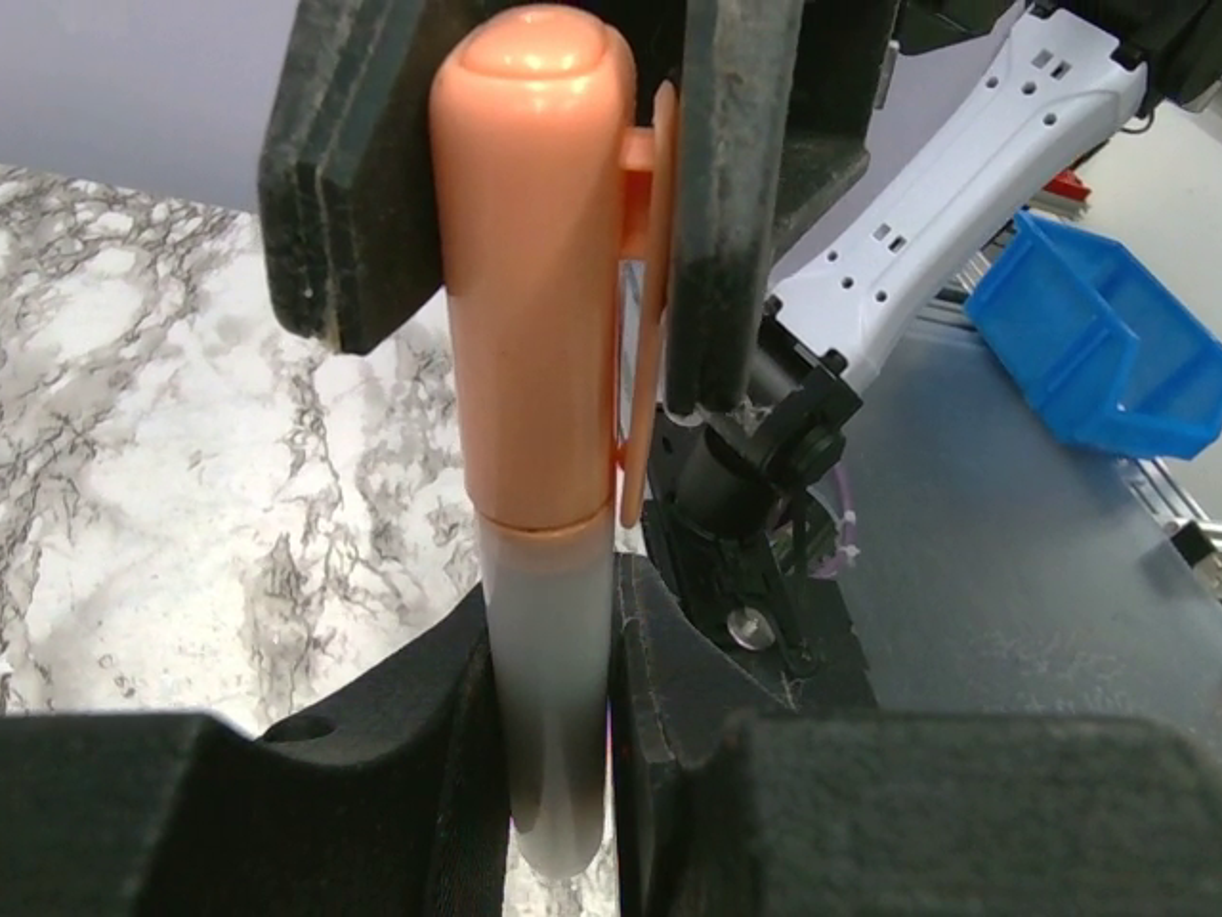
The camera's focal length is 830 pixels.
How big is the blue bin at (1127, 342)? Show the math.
Physical span ≈ 26.0 cm
Opposite edges: (1003, 254), (1200, 451)
Span in the image = √((1200 − 1003)² + (451 − 254)²) = 279 px
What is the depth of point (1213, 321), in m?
2.177
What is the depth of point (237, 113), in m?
0.586
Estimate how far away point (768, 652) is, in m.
0.477
